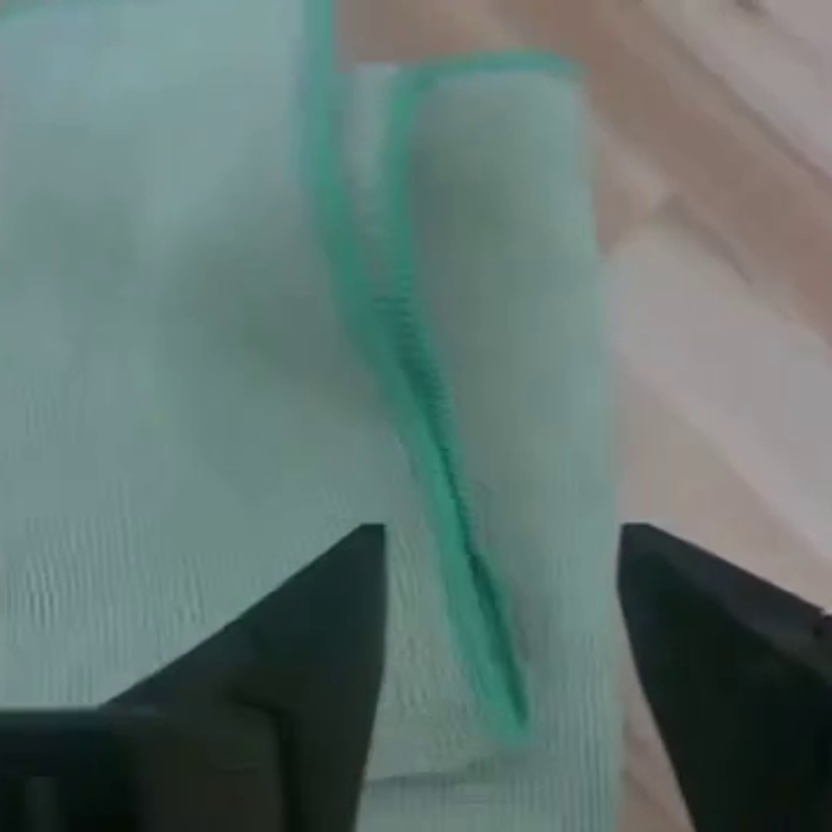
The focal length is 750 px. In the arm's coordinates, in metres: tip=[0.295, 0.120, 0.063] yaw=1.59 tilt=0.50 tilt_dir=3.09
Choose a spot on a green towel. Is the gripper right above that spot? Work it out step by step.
Green towel: at (294, 313)
Spot straight below the gripper: (459, 537)
Offset right in the picture ≈ -0.043 m
Offset up in the picture ≈ 0.057 m
Picture right, in the arm's axes = (cos(yaw), sin(yaw)) = (cos(1.59), sin(1.59)) = (-0.019, 1.000)
Picture up, in the arm's axes = (-sin(yaw), cos(yaw)) = (-1.000, -0.019)
Move = offset right × picture right + offset up × picture up = -0.043 × (-0.019, 1.000) + 0.057 × (-1.000, -0.019) = (-0.056, -0.044) m
Target = tip + move = (0.295, 0.120) + (-0.056, -0.044) = (0.239, 0.076) m
Length of the move = √((-0.056)² + (-0.044)²) = 0.071 m
Lined up (within 0.02 m)? 0.071 ≥ 0.02, so no
